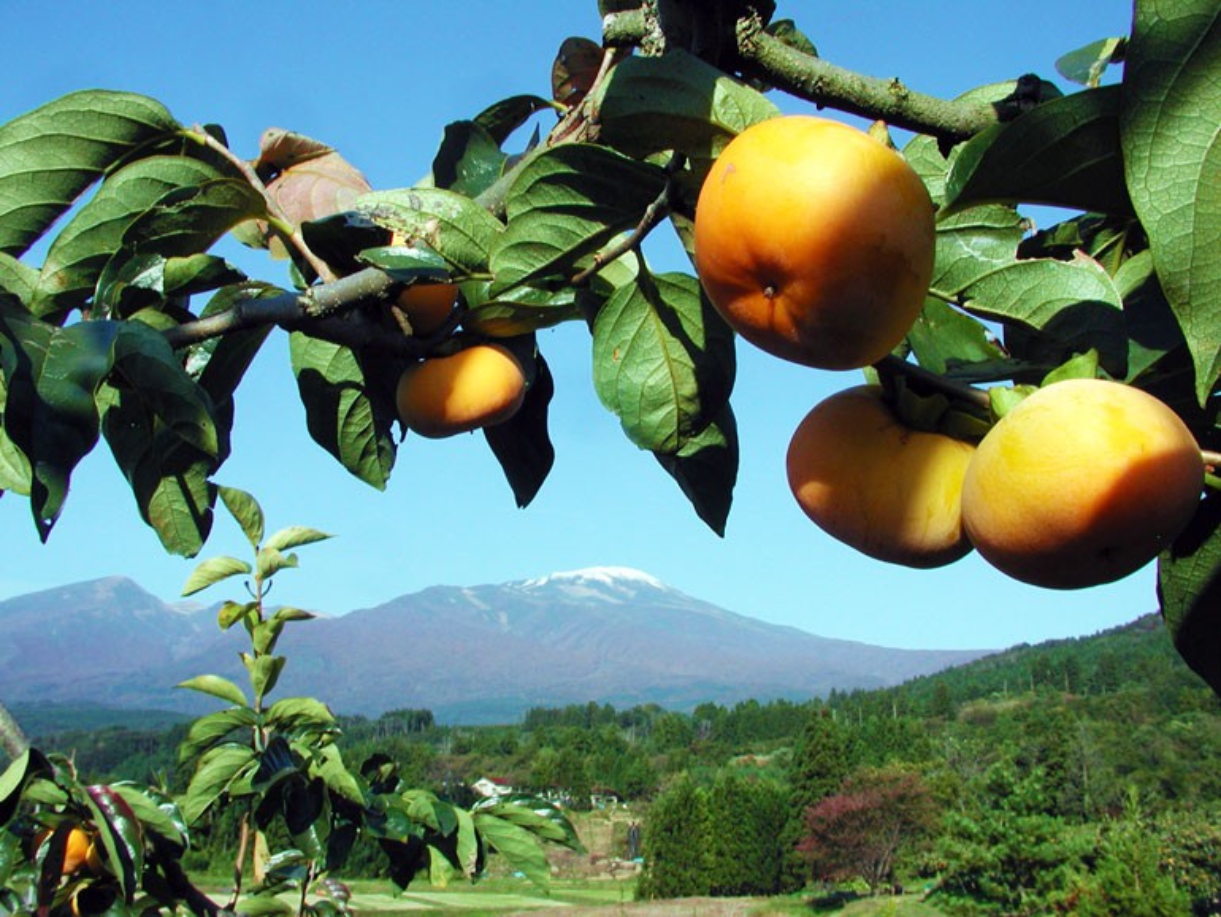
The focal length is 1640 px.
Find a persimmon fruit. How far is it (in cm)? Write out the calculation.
Location: (815, 241)
Edges: (746, 130), (882, 356)
Size in pixels = √((882 - 746)² + (356 - 130)²) = 264 px
Real size ≈ 8.9 cm
Depth = focal length × real size / size in pixels = 1640 × 8.9 / 264 = 55.3 cm
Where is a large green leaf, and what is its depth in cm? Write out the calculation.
Location: (143, 222)
Edges: (38, 280), (235, 178)
Size in pixels = √((235 - 38)² + (280 - 178)²) = 222 px
Real size ≈ 10.3 cm
Depth = focal length × real size / size in pixels = 1640 × 10.3 / 222 = 76.1 cm
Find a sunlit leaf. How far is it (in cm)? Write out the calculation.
Location: (1047, 157)
Edges: (947, 181), (1118, 140)
Size in pixels = √((1118 - 947)² + (181 - 140)²) = 176 px
Real size ≈ 5.7 cm
Depth = focal length × real size / size in pixels = 1640 × 5.7 / 176 = 53.1 cm
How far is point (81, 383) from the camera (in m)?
0.597
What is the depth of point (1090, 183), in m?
0.541
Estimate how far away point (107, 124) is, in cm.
80.4
